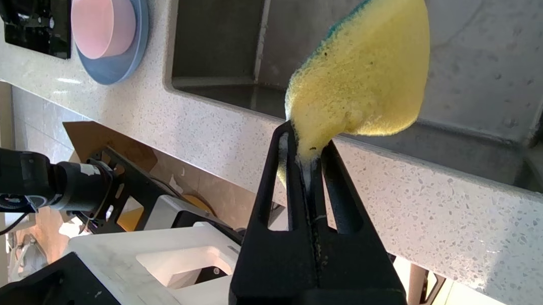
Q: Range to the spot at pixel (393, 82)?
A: approx. 12.9cm
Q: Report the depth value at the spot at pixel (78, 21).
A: approx. 50.8cm
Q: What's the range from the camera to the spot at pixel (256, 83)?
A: approx. 66.7cm
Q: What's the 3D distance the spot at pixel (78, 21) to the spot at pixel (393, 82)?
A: approx. 55.2cm
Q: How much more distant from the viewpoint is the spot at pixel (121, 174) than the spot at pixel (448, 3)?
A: approx. 16.5cm
